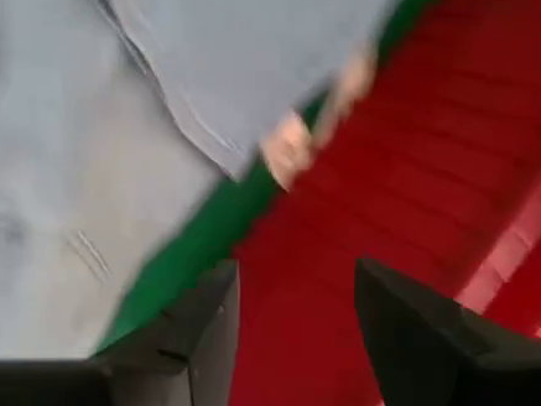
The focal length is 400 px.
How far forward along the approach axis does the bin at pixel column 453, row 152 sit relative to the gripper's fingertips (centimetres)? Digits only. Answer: 24.2
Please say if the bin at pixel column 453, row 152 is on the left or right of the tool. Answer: right
